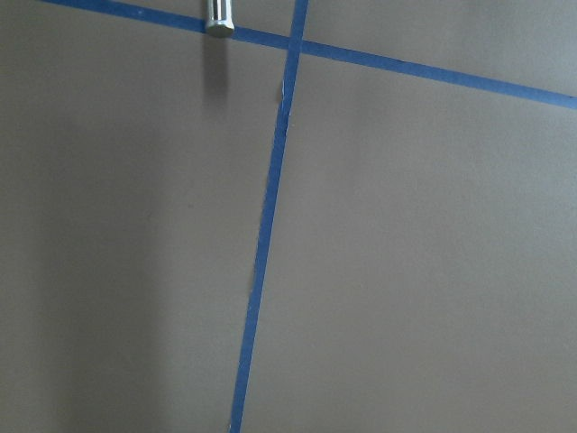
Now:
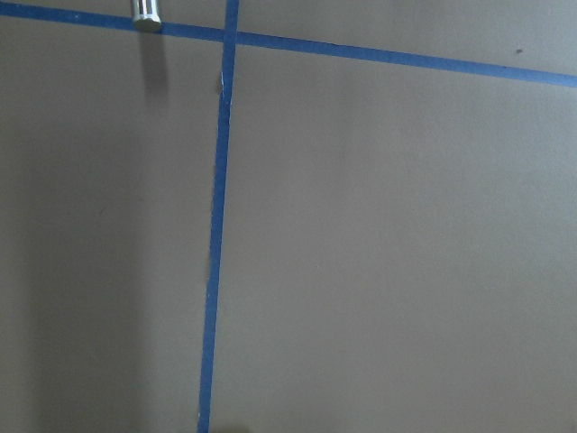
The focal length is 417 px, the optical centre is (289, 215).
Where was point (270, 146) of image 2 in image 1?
[325, 161]
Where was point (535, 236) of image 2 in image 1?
out of view
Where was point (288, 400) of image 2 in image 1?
[320, 419]
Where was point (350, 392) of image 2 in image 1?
[382, 416]
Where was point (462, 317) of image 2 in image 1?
[502, 349]
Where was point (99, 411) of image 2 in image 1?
[131, 416]
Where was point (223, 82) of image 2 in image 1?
[283, 91]
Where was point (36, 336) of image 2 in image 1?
[74, 337]
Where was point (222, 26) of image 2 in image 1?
[288, 33]
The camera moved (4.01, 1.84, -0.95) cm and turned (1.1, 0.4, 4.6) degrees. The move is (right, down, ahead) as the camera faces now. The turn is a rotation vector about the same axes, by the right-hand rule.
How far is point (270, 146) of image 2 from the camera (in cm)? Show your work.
In image 1: (325, 161)
Lens distortion: small
With the camera's turn undone = (325, 161) rotated by (-1.1, -0.4, -4.6) degrees = (318, 167)
Parallax in x = 318 − 270 = 48 px
Pixels from centre = 318 − 289 = 29 px
Depth = (focal length × move right − pixels from centre × move ahead) ÷ parallax = (417 × 4.01 − 29 × (-0.95)) ÷ 48 = (1672.17 − (-27.55)) ÷ 48 = 1699.72 ÷ 48 = 35.4 cm
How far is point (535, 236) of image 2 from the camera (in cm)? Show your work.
In image 1: out of view, so can't triangulate
Depth ≈ 39.6 cm
